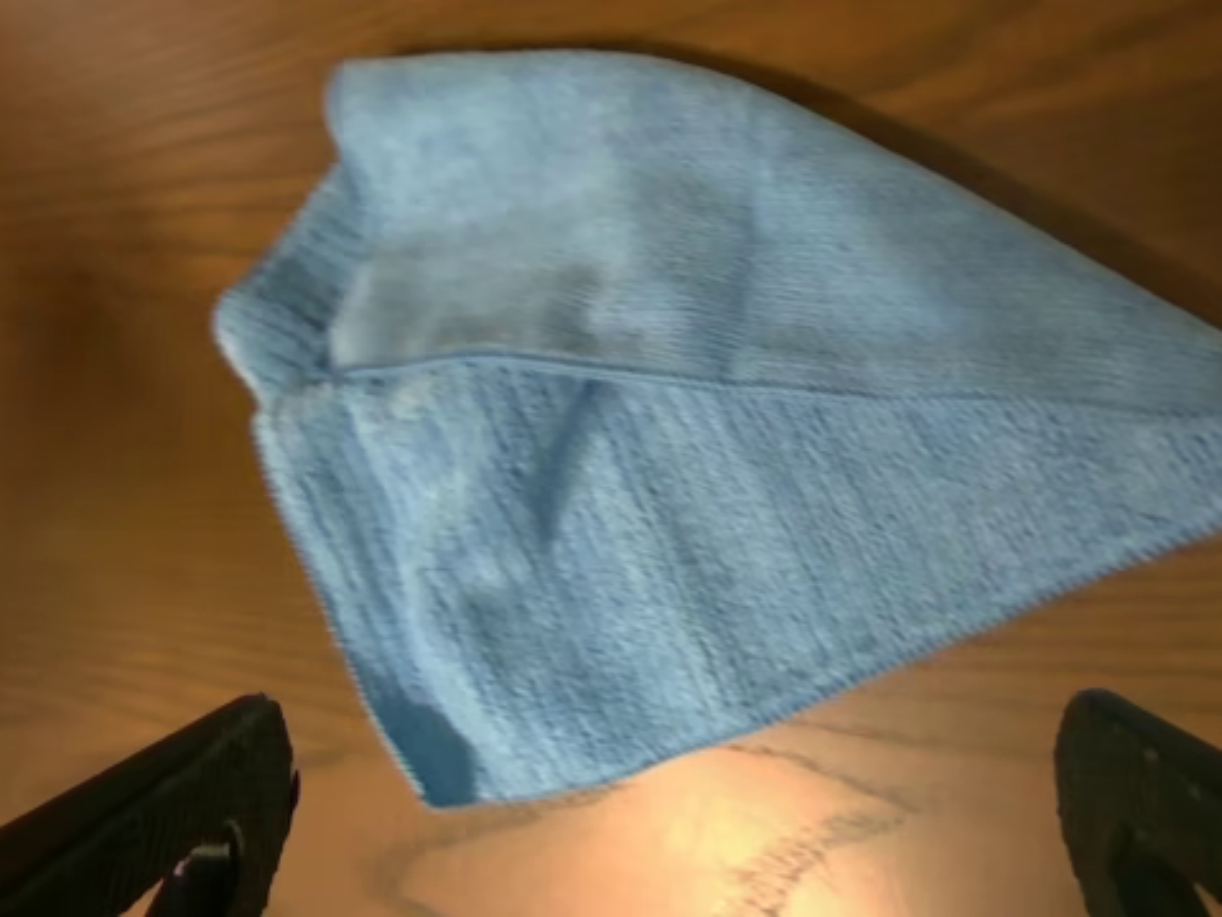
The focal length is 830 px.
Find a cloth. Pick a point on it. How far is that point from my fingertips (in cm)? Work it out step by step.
Where the fingertips would meet: pixel (660, 758), depth: about 9.5 cm
Cloth: pixel (716, 416), depth: about 23.7 cm
Ahead = object depth - fingertip depth = 23.7 - 9.5 = 14.2 cm
Right of the fingertips: about 1.6 cm
Down from the fingertips: about -4.6 cm
Straight-line distance = sqrt(ahead^2 + right^2 + down^2) = sqrt(14.2^2 + 1.6^2 + (-4.6)^2) = 15.0 cm
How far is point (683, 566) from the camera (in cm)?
23.8
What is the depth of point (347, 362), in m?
0.255
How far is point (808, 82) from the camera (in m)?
0.229
